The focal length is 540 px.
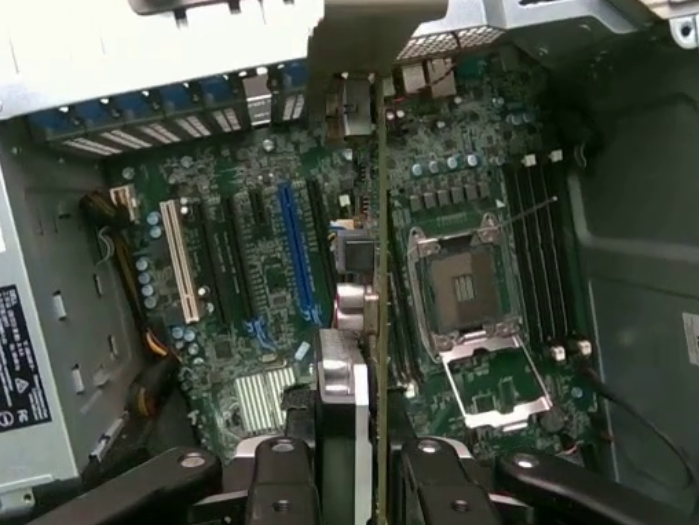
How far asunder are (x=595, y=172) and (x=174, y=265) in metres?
0.30

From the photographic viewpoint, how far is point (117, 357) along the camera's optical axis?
1.080ft

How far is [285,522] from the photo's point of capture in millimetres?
80

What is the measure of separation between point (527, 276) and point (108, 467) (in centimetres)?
30.9

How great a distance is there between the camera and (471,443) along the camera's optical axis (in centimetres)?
41.4

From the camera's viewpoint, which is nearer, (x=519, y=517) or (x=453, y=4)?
(x=519, y=517)

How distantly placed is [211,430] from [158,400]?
0.07 metres

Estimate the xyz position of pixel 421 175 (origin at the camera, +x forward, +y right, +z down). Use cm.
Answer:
(39.7, 5.2, -6.3)

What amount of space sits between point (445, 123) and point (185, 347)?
0.815ft

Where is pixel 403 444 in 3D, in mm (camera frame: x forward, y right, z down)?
(117, 11, 38)

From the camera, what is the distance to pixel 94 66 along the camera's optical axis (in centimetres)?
21.9

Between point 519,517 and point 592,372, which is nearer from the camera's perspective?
point 519,517

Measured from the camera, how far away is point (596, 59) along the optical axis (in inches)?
12.89

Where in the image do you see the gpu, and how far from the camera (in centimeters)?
(376, 318), 13.7 centimeters

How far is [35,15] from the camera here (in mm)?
364

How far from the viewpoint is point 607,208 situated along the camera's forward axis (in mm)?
378

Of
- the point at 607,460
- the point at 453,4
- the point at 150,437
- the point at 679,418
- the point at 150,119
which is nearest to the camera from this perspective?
the point at 453,4

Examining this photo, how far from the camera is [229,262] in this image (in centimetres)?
38.4
